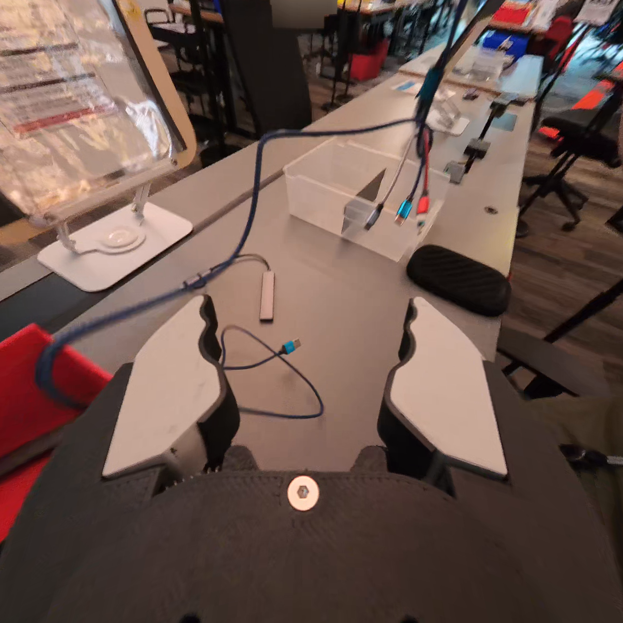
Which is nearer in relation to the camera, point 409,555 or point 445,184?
point 409,555

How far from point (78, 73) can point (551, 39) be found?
4626 millimetres

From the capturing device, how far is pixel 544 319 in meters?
1.390

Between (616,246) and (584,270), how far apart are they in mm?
481

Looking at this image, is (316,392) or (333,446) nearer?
(333,446)

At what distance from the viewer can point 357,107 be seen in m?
1.155

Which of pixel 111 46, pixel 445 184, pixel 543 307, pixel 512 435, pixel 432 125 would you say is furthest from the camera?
pixel 543 307

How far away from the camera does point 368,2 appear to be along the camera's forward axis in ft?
10.732

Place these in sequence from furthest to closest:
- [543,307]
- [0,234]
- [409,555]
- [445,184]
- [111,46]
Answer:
1. [543,307]
2. [445,184]
3. [111,46]
4. [0,234]
5. [409,555]

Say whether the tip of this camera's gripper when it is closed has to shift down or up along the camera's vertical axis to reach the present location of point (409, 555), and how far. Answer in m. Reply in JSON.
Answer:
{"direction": "down", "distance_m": 0.049}

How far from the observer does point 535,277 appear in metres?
1.579

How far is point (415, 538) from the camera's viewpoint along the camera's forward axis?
0.044 meters

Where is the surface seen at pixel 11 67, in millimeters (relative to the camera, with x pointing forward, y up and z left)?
(277, 258, 318)

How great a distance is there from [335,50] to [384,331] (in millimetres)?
5494

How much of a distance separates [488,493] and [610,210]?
323.4 centimetres

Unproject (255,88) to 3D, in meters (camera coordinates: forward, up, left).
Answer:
(0.894, 0.764, 0.190)

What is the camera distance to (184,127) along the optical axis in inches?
17.13

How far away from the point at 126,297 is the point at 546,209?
279.4 cm

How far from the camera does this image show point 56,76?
0.304 meters

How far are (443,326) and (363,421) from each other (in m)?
0.275

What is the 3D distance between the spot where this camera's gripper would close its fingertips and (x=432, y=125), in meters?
1.304

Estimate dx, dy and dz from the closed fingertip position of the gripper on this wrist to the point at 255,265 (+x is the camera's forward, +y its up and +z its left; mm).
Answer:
(346, 78, 104)

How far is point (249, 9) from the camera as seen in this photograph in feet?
2.685

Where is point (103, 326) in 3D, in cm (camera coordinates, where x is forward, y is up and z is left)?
(38.8, -2.2, 30.9)

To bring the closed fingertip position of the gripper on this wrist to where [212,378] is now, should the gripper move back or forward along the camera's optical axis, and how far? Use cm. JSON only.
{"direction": "back", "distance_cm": 6.5}

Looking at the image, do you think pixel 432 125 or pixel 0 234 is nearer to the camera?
pixel 0 234

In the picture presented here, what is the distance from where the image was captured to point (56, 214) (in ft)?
1.040
